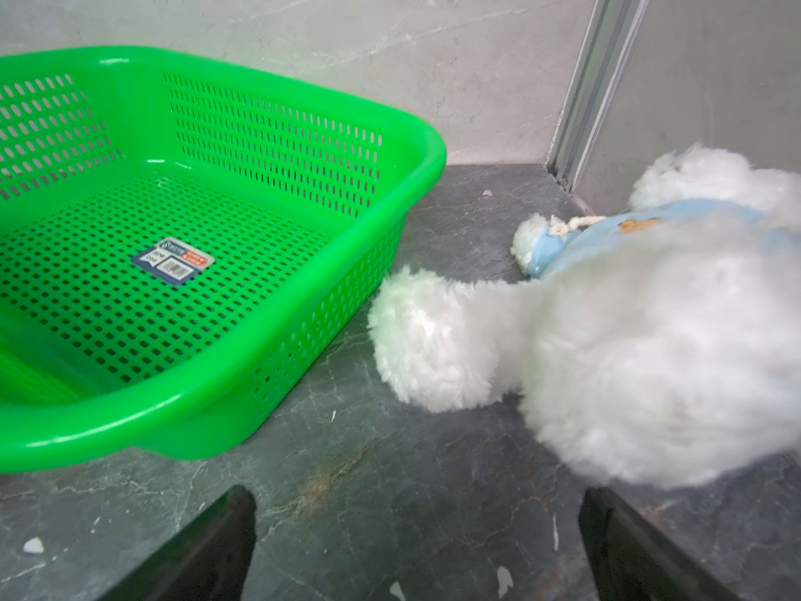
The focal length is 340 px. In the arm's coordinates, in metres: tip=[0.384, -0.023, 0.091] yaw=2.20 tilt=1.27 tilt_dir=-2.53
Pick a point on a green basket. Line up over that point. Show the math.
Green basket: at (119, 149)
Going straight down, the gripper lands at: (414, 571)
Offset right in the picture ~ -0.288 m
Offset up in the picture ~ 0.288 m
Picture right, in the arm's axes = (cos(yaw), sin(yaw)) = (cos(2.20), sin(2.20)) = (-0.589, 0.808)
Picture up, in the arm's axes = (-sin(yaw), cos(yaw)) = (-0.808, -0.589)
Move = offset right * picture right + offset up * picture up = -0.288 * (-0.589, 0.808) + 0.288 * (-0.808, -0.589) = (-0.063, -0.402) m
Goal = tip + move = (0.384, -0.023) + (-0.063, -0.402) = (0.321, -0.425) m
Distance to move = sqrt((-0.063)**2 + (-0.402)**2) = 0.407 m
Lined up already (within 0.02 m)? 0.407 >= 0.02, so no
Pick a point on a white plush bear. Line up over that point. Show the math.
White plush bear: at (668, 346)
Going straight down, the gripper lands at: (414, 571)
Offset right in the picture ~ 0.050 m
Offset up in the picture ~ 0.017 m
Picture right, in the arm's axes = (cos(yaw), sin(yaw)) = (cos(2.20), sin(2.20)) = (-0.589, 0.808)
Picture up, in the arm's axes = (-sin(yaw), cos(yaw)) = (-0.808, -0.589)
Move = offset right * picture right + offset up * picture up = 0.050 * (-0.589, 0.808) + 0.017 * (-0.808, -0.589) = (-0.043, 0.030) m
Goal = tip + move = (0.384, -0.023) + (-0.043, 0.030) = (0.341, 0.007) m
Distance to move = sqrt((-0.043)**2 + 0.030**2) = 0.052 m
Lined up already (within 0.02 m)? 0.052 >= 0.02, so no
